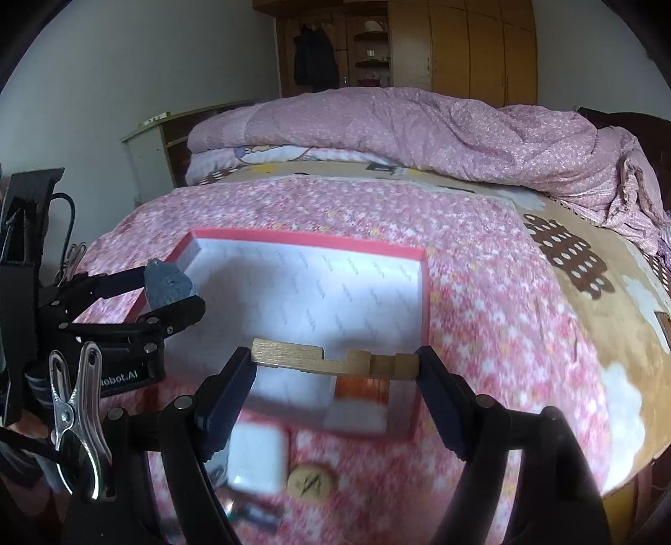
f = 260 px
Who's closer to the camera, the spot at pixel (497, 377) or the spot at pixel (408, 80)?
The spot at pixel (497, 377)
depth check: the spot at pixel (433, 155) beyond the spot at pixel (494, 356)? Answer yes or no.
Yes
What is the depth value of the spot at pixel (302, 473)? (Unit: cm)
13.9cm
What's the length of the vector from the spot at pixel (372, 376) to the spot at pixel (408, 80)? (Unit: cm)
284.3cm
please estimate depth for the spot at pixel (372, 376)
(Unit: cm)
10.7cm
The spot at pixel (497, 162) — depth? (Unit: cm)
46.3cm
Any idea how far the spot at pixel (497, 377) is from the spot at pixel (497, 162)? (Unit: cm)
52.1cm
